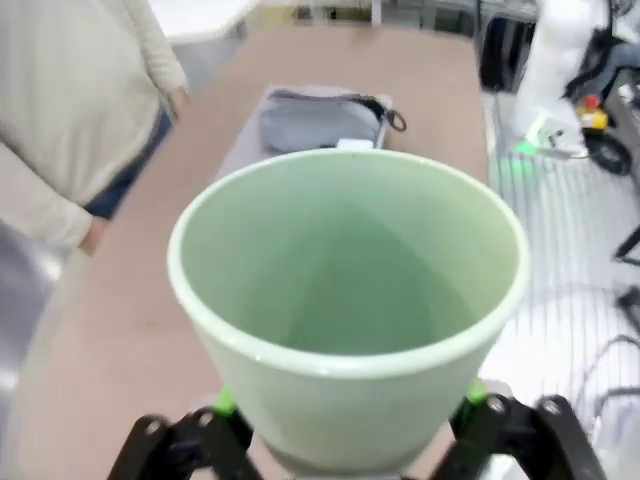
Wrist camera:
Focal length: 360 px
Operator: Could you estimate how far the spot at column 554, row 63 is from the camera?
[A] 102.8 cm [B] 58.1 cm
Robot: [B]
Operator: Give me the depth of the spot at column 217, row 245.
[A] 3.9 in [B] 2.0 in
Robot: [A]
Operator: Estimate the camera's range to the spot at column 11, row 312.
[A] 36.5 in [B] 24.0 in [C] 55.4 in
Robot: [C]
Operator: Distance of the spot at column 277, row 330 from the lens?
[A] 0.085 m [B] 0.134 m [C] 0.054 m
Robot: [B]
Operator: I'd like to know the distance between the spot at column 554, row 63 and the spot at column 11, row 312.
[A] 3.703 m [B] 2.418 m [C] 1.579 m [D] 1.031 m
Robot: [B]
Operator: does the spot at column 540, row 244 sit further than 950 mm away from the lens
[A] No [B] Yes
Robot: [A]
